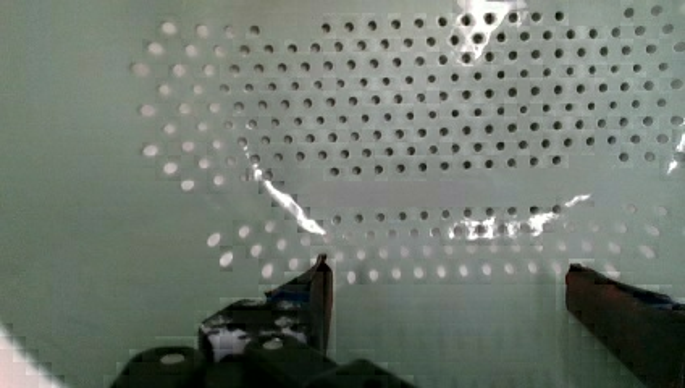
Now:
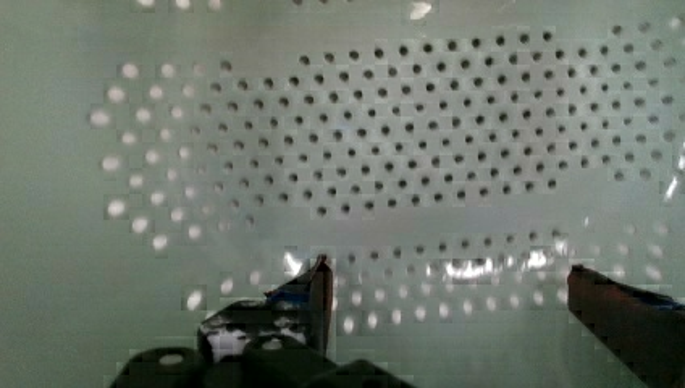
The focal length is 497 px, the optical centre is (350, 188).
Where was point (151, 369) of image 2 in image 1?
on the gripper
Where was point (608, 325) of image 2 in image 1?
on the gripper
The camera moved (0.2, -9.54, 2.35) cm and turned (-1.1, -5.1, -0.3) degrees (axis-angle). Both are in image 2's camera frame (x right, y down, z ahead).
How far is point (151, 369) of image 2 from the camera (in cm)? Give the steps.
Same point in image 1: it moves with the camera, so can't triangulate
Depth by eye ≈ 9.3 cm
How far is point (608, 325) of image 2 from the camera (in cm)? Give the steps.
Same point in image 1: it moves with the camera, so can't triangulate
Depth by eye ≈ 14.7 cm
